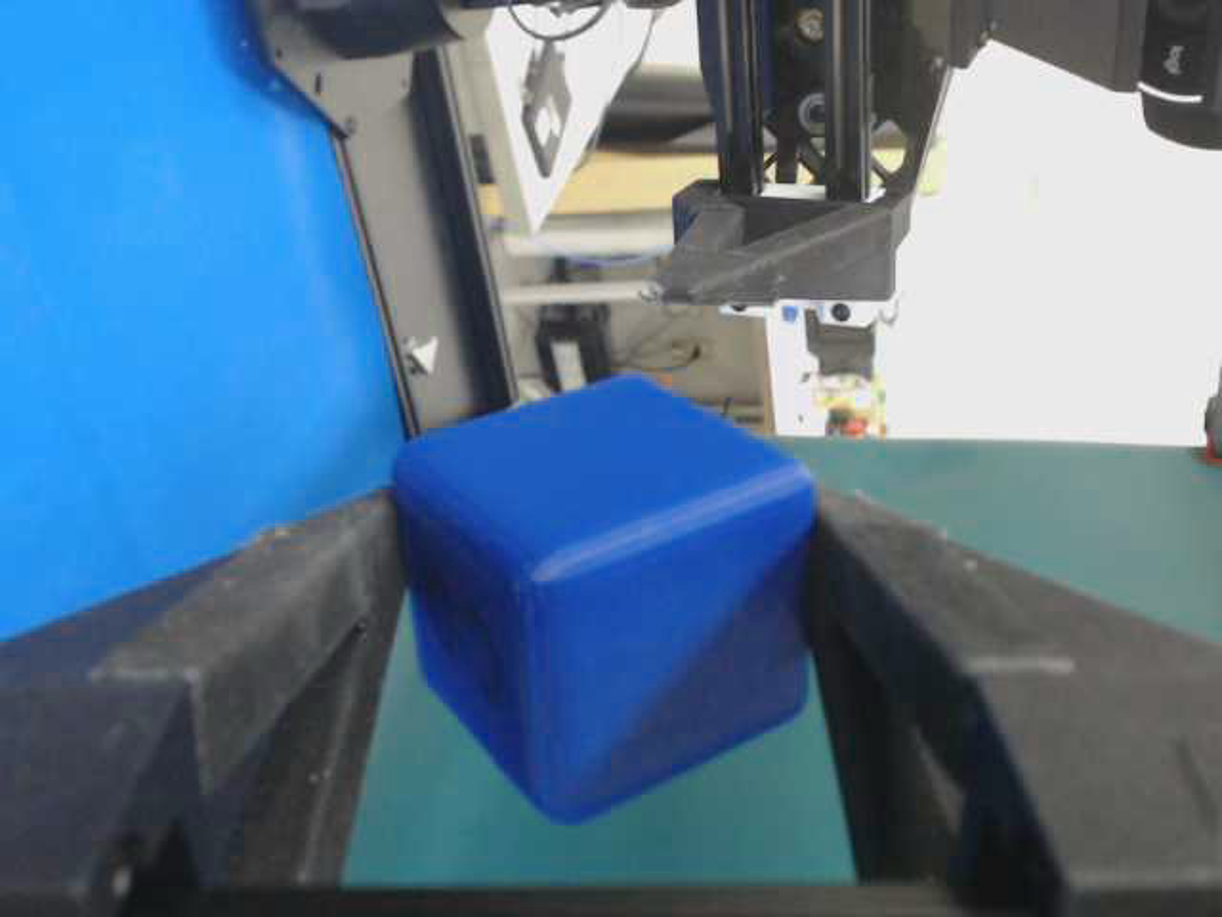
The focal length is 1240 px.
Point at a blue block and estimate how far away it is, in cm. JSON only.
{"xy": [604, 539], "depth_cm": 13.1}
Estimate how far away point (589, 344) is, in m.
2.482
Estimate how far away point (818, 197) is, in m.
0.357
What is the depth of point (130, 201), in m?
0.538
